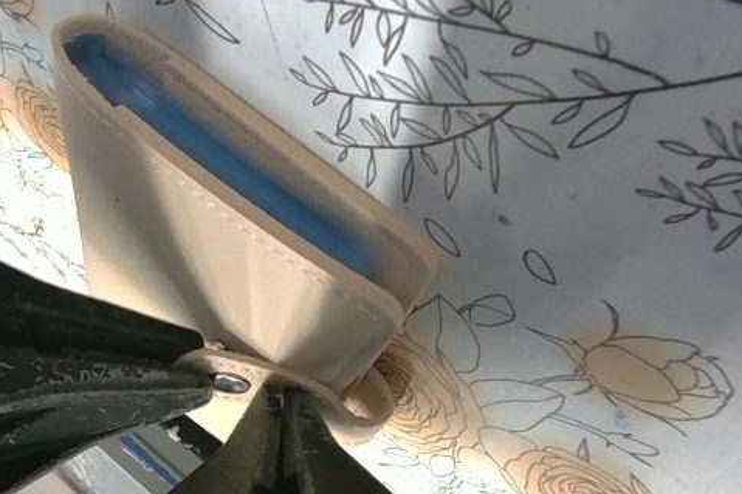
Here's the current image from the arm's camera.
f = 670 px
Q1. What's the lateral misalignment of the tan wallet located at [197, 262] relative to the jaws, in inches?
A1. 0.6 in left

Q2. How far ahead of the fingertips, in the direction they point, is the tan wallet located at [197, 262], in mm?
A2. 7 mm

